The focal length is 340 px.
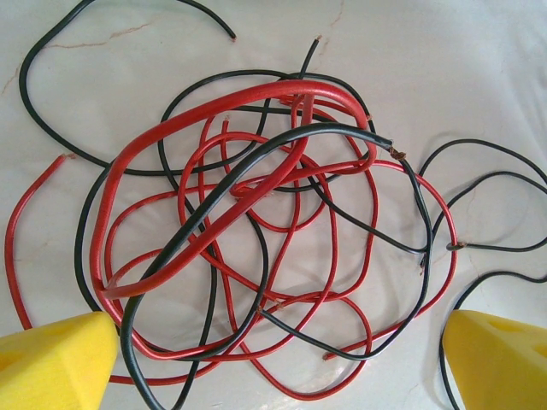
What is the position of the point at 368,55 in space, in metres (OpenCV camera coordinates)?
(0.073, -0.115, 0.258)

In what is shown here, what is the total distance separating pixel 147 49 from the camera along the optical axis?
0.203 meters

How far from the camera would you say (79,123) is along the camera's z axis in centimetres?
18.5

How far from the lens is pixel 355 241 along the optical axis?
229mm

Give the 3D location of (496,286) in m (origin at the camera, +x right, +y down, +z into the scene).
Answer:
(0.176, 0.065, 0.263)

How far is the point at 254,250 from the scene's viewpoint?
0.205 m

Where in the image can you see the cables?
[273,239]

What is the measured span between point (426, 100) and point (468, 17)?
0.106 m

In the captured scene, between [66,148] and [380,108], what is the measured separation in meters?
0.211

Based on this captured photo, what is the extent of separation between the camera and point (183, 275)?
0.190 m

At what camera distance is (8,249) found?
6.44 inches

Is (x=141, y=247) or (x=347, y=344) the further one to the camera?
(x=347, y=344)

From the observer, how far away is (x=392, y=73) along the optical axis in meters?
0.263

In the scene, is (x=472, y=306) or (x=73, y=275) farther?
(x=472, y=306)

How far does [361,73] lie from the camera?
253 mm

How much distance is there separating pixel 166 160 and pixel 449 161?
216mm

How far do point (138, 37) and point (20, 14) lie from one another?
60mm

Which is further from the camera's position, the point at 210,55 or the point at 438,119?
the point at 438,119
